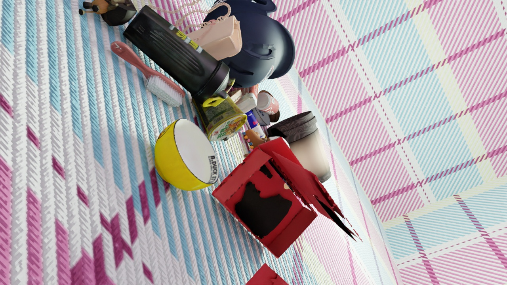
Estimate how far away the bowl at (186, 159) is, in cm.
58.5
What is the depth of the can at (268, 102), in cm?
111.1
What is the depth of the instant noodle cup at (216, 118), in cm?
80.3
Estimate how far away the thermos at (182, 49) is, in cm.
70.3
